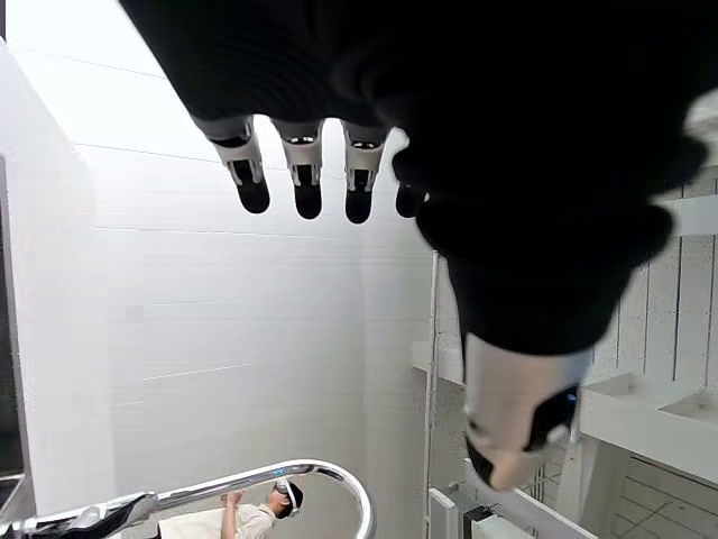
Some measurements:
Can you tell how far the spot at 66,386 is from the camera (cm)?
About 65.0 cm.
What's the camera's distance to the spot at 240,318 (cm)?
About 184.8 cm.
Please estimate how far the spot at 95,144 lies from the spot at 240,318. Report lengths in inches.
About 38.3 in.
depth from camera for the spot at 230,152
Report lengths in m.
About 0.130 m.
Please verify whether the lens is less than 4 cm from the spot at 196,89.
Nope.
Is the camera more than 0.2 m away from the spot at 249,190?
Nope.
